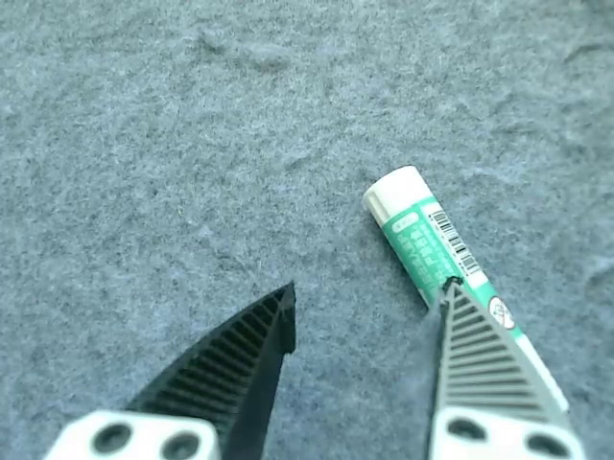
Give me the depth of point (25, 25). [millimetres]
Approximately 204 mm

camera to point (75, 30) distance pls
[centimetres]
Approximately 19.7 cm

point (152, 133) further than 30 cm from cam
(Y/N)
N

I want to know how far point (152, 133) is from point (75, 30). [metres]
Approximately 0.069 m

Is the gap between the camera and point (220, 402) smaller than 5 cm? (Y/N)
N

